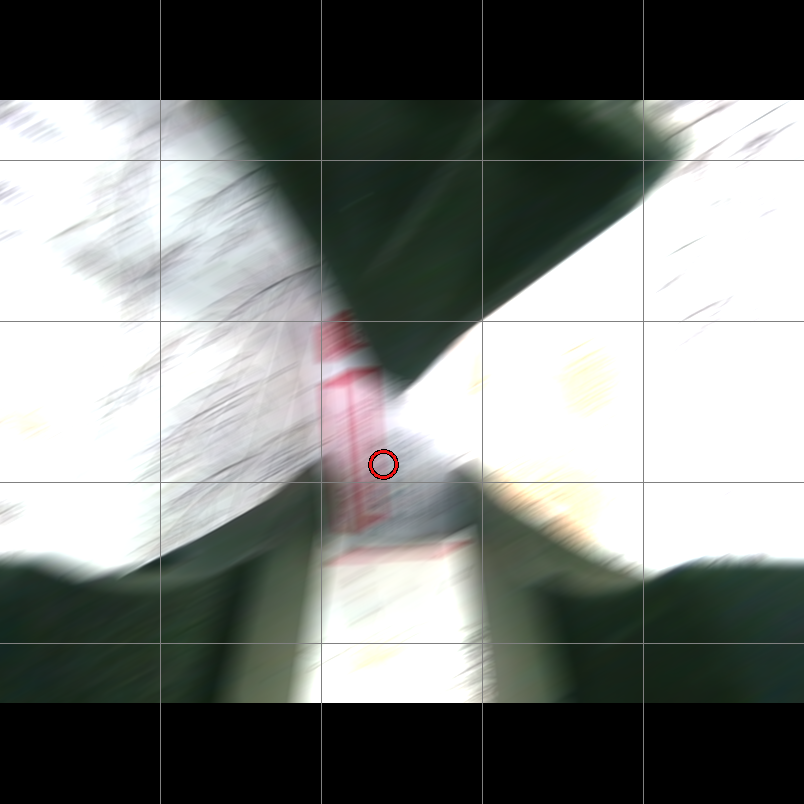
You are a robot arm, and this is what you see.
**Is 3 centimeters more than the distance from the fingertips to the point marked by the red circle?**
Yes

